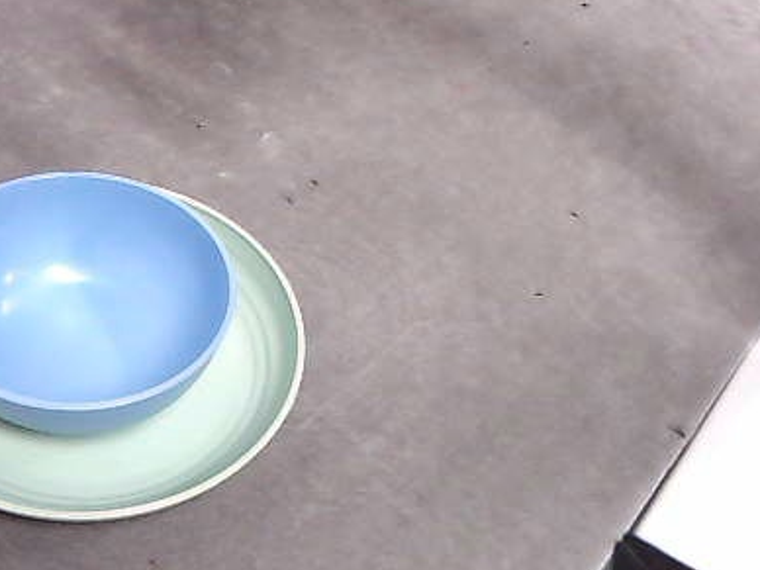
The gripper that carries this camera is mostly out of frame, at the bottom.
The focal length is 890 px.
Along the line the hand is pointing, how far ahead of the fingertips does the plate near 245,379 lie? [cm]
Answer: about 29.4 cm
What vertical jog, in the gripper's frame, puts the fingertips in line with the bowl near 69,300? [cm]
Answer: 6.0 cm down
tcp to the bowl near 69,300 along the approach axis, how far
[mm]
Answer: about 317 mm
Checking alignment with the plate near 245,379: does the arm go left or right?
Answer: left
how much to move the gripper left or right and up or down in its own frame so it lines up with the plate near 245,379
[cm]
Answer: 2.1 cm to the left / 9.2 cm down
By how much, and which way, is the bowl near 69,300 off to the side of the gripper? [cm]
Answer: 10.9 cm to the left
